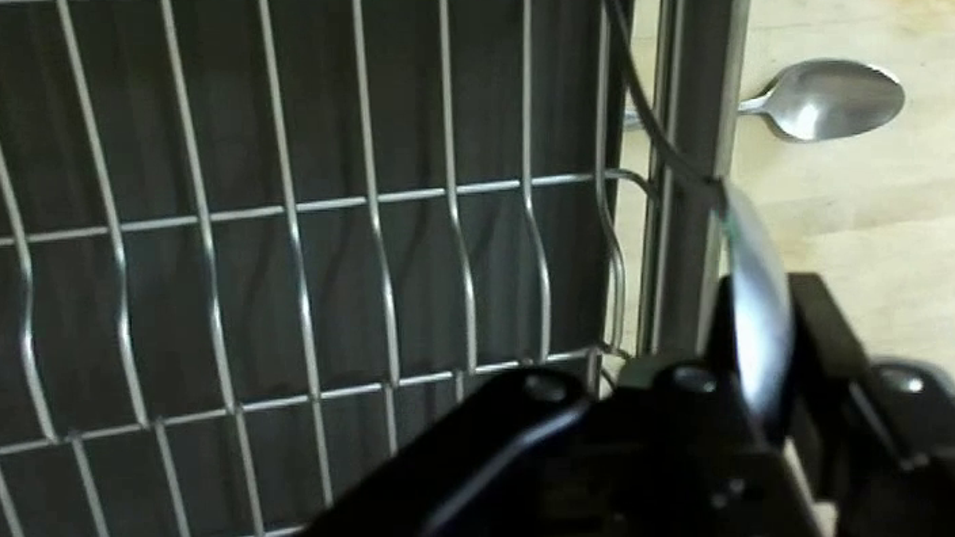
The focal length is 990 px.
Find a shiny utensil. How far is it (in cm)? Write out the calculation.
Location: (829, 98)
Endpoints: (816, 60), (825, 140)
Apparent span = √((825 − 816)² + (140 − 60)²) = 81 px
Real span ≈ 3.9 cm
Depth = focal length × real span ÷ apparent span = 990 × 3.9 ÷ 81 = 47.7 cm
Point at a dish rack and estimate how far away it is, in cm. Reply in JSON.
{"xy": [141, 231], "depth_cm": 35.8}
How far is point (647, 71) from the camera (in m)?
0.450
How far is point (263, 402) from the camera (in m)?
0.405
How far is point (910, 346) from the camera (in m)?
0.589
